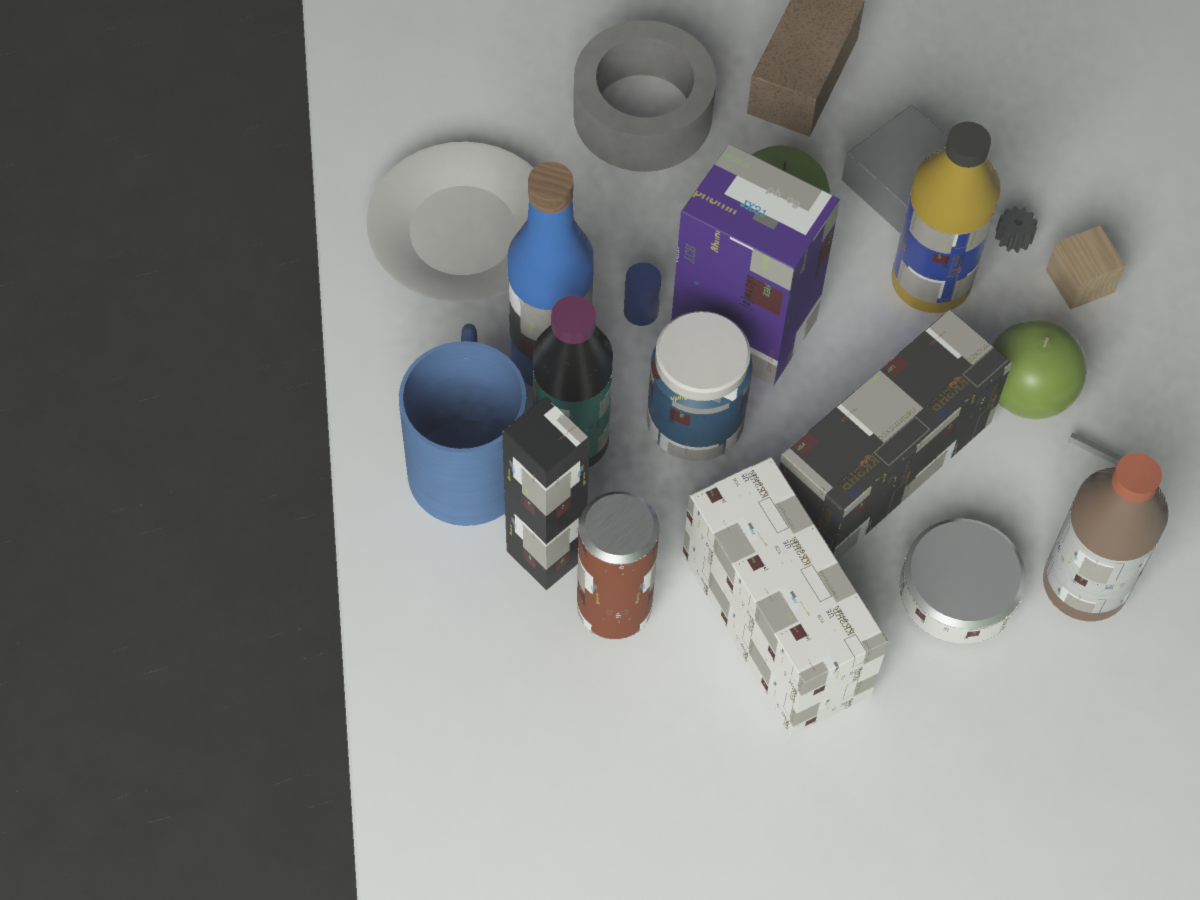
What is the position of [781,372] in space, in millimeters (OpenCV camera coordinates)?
(135, -58, 1752)

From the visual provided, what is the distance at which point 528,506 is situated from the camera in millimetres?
1579

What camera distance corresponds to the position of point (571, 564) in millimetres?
1670

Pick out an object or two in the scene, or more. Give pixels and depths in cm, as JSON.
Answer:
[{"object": "mug", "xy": [459, 415], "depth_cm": 172.1}, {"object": "box", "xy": [756, 255], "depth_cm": 161.7}]

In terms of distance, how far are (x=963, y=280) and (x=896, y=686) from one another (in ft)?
1.04

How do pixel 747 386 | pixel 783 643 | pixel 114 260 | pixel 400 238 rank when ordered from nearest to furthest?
pixel 783 643 < pixel 747 386 < pixel 400 238 < pixel 114 260

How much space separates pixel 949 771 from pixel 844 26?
60.1 centimetres

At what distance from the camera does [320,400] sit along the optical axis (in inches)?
104.03

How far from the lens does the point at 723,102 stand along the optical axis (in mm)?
1871

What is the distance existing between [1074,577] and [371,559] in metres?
0.49

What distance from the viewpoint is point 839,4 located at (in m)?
1.85

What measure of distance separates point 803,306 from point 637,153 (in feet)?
0.68

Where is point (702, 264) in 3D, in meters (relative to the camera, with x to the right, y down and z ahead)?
(0.072, -0.131, 1.666)

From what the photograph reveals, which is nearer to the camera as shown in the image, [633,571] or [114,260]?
[633,571]

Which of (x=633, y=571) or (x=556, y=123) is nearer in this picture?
(x=633, y=571)

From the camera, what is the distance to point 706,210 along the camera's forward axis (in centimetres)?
162.6

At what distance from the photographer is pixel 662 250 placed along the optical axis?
1805 millimetres

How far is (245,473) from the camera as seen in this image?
8.524ft
